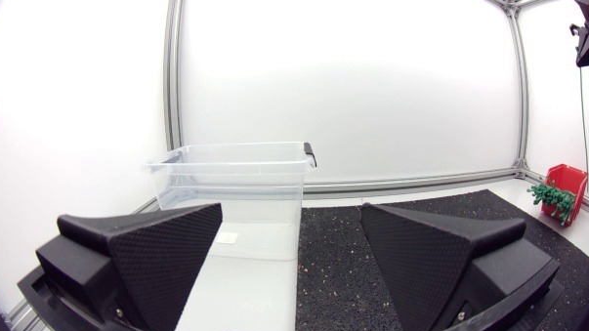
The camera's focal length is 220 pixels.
- From the camera, how far is the spot at (x=320, y=269)? Give it in centimeters. Answer in a sentence.
- The spot at (x=320, y=269) has a depth from the camera of 30.8 centimeters.
- What's the range from the camera to the spot at (x=469, y=176)? Give it in centimeters. Answer in a sentence.
- Along the camera's viewing axis, the spot at (x=469, y=176) is 58.7 centimeters out.
- How far back from the lens is the spot at (x=397, y=179)? Give it in centimeters. Answer in a sentence.
- The spot at (x=397, y=179) lies at roughly 61.9 centimeters from the camera.
